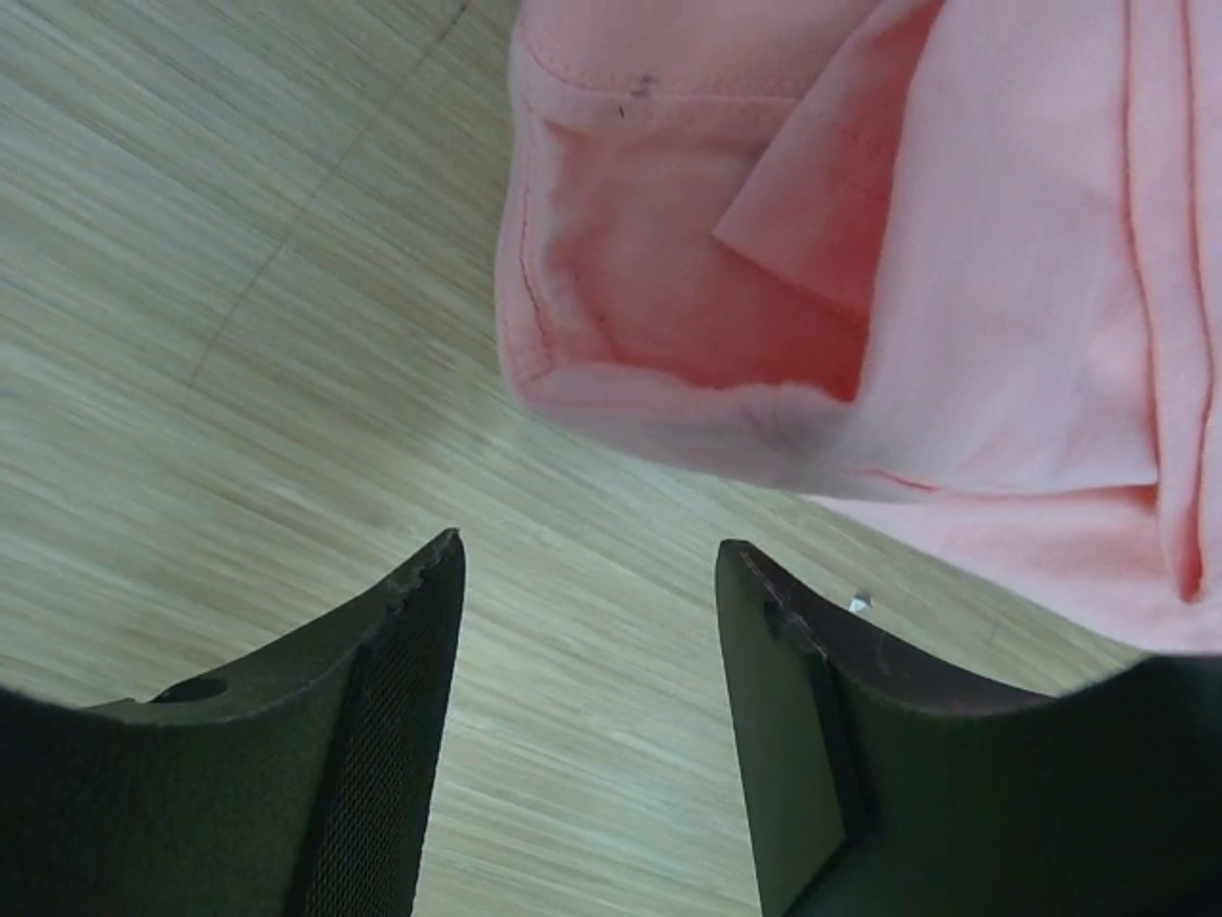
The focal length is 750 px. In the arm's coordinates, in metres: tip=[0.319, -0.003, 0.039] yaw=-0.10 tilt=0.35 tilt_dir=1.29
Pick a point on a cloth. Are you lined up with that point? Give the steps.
Cloth: pixel (701, 291)
Where the gripper would land: (588, 477)
Error right in the image ≈ 0.023 m
Error up in the image ≈ 0.045 m
Image right, in the arm's axes = (cos(yaw), sin(yaw)) = (cos(-0.10), sin(-0.10)) = (0.995, -0.100)
Image up, in the arm's axes = (-sin(yaw), cos(yaw)) = (0.100, 0.995)
Move = error right × image right + error up × image up = 0.023 × (0.995, -0.100) + 0.045 × (0.100, 0.995) = (0.027, 0.042) m
New position = tip + move = (0.319, -0.003) + (0.027, 0.042) = (0.346, 0.039) m
Length of the move = √(0.027² + 0.042²) = 0.050 m
Lined up (within 0.02 m)? 0.050 ≥ 0.02, so no
